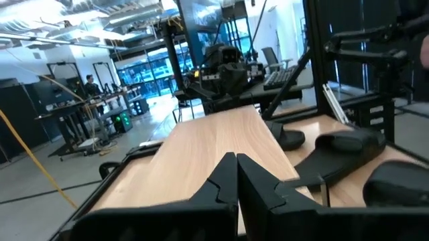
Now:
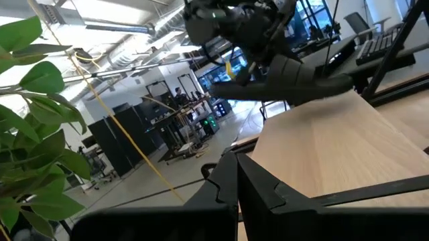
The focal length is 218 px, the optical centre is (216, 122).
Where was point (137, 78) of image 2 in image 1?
[36, 51]
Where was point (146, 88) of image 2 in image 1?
[47, 66]
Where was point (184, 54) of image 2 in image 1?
[106, 40]
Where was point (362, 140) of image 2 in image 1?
[251, 151]
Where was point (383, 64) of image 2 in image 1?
[280, 94]
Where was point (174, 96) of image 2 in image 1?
[84, 83]
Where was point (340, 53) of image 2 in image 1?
[254, 77]
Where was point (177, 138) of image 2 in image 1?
[79, 132]
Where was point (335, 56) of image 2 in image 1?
[250, 79]
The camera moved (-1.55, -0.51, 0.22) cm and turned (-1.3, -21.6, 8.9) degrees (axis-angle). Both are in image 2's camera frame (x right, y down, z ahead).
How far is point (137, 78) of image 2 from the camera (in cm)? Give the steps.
Match in image 1: (36, 51)
Lens distortion: small
With the camera's turn undone = (36, 51) rotated by (1.3, 21.6, -8.9) degrees = (138, 78)
Shift in x = 138 - 137 = 1 px, too small to triangulate
Depth: about 506.0 cm
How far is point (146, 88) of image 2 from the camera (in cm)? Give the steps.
Match in image 1: (47, 66)
Lens distortion: small
With the camera's turn undone = (47, 66) rotated by (1.3, 21.6, -8.9) degrees = (147, 88)
Shift in x = 147 - 146 = 1 px, too small to triangulate
Depth: about 509.9 cm
